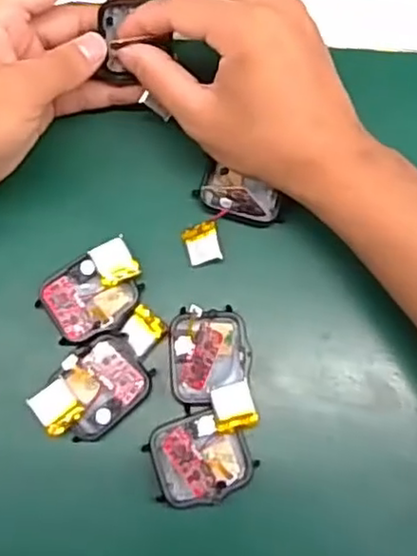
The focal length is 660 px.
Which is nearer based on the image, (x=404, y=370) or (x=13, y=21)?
(x=13, y=21)

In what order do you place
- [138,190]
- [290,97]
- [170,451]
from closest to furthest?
[290,97] → [170,451] → [138,190]

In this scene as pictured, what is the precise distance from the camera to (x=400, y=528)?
1.095 feet

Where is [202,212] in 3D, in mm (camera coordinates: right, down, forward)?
(-3, -36, 350)

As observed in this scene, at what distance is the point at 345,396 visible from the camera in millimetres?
338

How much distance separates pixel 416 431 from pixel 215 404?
10.0 centimetres

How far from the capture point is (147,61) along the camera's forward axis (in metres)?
0.31

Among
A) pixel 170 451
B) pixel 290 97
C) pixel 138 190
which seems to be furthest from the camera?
pixel 138 190

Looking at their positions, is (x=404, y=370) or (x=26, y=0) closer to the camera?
(x=26, y=0)

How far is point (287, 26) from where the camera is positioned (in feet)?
0.91

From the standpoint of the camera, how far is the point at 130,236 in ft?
1.16

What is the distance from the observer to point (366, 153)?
29.8 centimetres

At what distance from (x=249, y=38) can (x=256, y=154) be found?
53mm

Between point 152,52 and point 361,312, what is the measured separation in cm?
16.9

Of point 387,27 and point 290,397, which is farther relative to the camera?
point 387,27

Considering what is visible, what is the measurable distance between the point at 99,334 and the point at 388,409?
0.483ft

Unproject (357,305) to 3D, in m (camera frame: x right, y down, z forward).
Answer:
(0.077, 0.013, 0.346)

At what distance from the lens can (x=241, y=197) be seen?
32.6 centimetres

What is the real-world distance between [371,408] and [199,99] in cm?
17.3

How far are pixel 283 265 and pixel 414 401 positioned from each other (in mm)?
92

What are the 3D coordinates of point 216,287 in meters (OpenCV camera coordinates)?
(0.004, 0.004, 0.344)

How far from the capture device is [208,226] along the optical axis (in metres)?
0.34

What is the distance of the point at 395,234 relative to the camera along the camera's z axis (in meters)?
0.29
